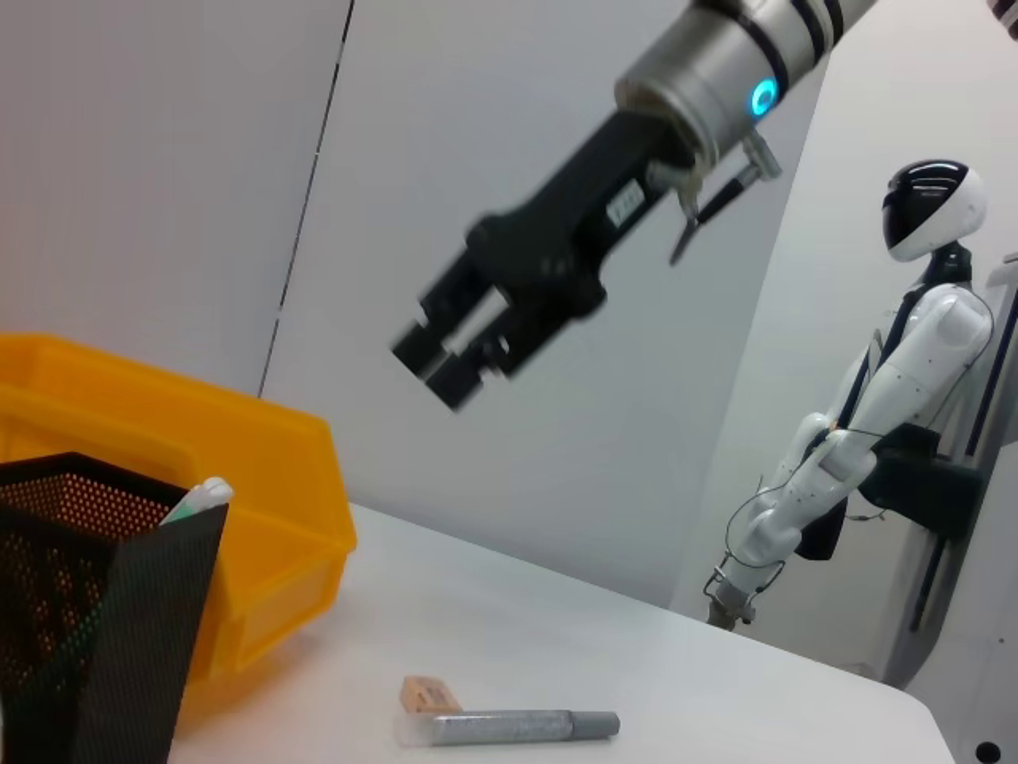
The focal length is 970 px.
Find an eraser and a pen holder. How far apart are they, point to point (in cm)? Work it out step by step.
Eraser: at (431, 694), depth ≈ 49.1 cm
Pen holder: at (96, 605), depth ≈ 30.8 cm
Difference across the image ≈ 12.7 cm
Depth difference = 49.1 − 30.8 = 18.3 cm
Distance = √(difference across the image² + depth difference²) = √(12.7² + 18.3²) = 22.3 cm
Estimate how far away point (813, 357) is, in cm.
235.9
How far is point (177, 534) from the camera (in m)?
0.339
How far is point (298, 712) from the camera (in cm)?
45.7
